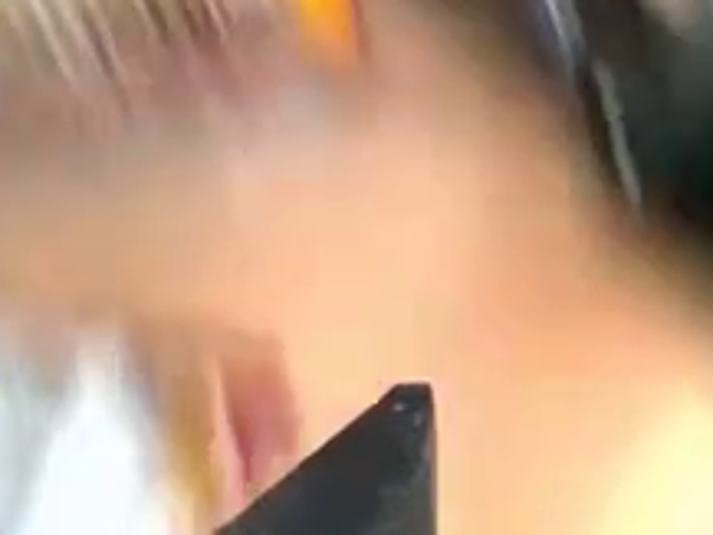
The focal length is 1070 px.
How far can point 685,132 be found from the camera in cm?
39.7

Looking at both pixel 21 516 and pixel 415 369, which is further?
pixel 415 369

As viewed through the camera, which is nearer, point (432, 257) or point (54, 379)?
point (54, 379)

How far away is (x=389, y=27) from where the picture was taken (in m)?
0.38

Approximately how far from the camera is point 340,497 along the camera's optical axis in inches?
3.08

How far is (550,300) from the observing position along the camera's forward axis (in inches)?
14.43

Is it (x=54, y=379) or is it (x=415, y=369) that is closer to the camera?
(x=54, y=379)

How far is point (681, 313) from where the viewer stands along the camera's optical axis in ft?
1.28

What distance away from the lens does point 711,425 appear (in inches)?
14.86

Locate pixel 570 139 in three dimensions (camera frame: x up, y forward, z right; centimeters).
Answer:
(4.9, 39.9, 8.2)

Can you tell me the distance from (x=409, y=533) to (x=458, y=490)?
0.800 ft

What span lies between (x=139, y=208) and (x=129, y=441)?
0.07 metres

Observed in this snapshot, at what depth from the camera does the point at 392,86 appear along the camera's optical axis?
371 millimetres

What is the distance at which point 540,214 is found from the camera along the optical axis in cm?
37.9

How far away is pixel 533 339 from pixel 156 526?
0.14 m

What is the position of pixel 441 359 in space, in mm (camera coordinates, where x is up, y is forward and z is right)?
(-29, 339, 28)

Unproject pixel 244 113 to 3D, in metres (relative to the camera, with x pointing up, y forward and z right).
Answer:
(0.049, 0.341, -0.034)

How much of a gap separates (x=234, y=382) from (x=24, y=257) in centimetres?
6.5

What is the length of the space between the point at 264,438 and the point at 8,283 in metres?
0.08

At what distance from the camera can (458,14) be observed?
0.40m

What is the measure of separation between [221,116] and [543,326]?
0.417 feet
